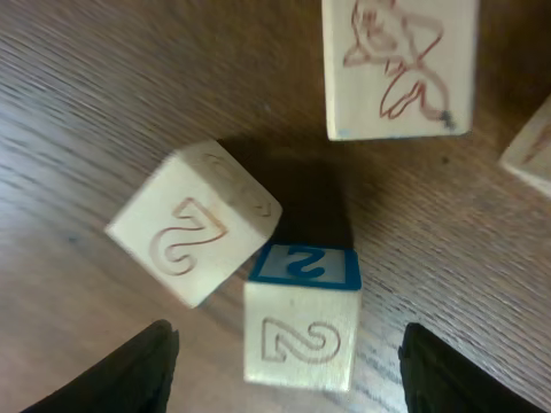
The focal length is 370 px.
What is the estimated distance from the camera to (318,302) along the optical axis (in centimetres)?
10.0

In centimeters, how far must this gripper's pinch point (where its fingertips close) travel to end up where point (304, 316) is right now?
1.0

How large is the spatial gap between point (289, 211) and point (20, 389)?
14.7cm

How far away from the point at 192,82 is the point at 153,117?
1.8 centimetres

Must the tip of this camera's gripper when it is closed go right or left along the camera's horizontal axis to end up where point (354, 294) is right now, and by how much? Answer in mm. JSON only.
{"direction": "right", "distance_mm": 18}

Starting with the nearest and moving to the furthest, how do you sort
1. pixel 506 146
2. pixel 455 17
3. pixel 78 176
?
pixel 455 17, pixel 506 146, pixel 78 176

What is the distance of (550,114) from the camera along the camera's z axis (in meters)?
0.10

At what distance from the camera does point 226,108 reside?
0.12 metres

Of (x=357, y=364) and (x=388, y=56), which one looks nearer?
(x=388, y=56)

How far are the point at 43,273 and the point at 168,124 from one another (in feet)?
0.27

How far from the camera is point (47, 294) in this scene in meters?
0.15

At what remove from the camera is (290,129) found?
12.0 cm

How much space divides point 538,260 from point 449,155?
0.05 m

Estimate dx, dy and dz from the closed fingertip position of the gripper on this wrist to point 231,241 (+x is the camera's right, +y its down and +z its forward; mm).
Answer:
(-14, -25, 6)

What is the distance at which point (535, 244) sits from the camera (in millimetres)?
118

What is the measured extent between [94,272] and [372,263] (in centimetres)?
10.5

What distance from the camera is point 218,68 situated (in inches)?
4.67

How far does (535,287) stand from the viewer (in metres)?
0.12

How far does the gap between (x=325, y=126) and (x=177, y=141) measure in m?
0.05

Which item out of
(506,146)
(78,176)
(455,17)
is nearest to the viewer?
(455,17)

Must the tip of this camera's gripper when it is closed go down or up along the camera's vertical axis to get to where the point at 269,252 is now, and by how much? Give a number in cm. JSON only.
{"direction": "up", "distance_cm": 1.9}

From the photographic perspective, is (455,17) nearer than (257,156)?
Yes

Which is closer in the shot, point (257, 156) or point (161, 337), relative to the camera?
point (161, 337)

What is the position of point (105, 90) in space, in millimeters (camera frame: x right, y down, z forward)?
(-57, -39, 126)

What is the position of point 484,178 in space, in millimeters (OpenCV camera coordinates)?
(66, -9, 115)

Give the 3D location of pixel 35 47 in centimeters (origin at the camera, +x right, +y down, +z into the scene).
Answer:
(-8.1, -5.4, 12.6)

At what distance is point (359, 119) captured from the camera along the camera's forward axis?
88 mm
